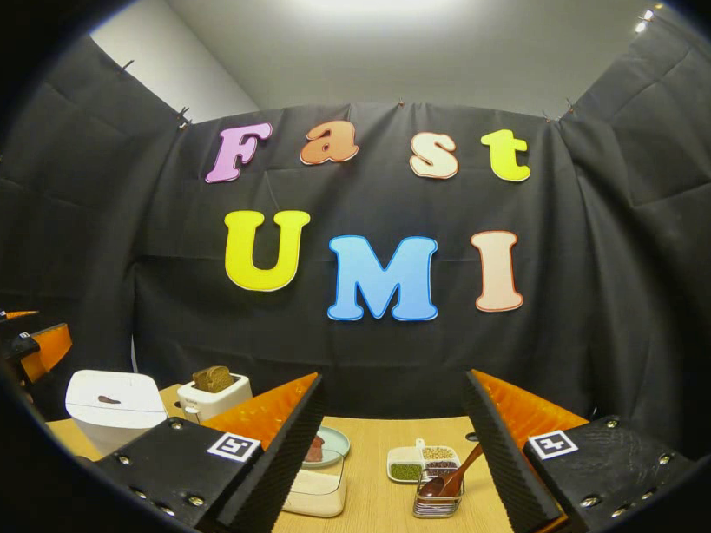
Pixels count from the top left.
The camera sees point (356, 280) at a depth of 97.0 centimeters.
Seen from the camera, point (450, 238) lies at a depth of 95.5 centimeters.
Relative to point (545, 420), point (493, 299) is further back by 80.3 centimeters.
The distance from point (493, 299) to point (356, 280) is 48.9 centimeters.
In this image, the depth of point (227, 387) is roughly 62.1 centimeters.
Measured from the camera, the farther of point (533, 450) and point (193, 314) is point (193, 314).
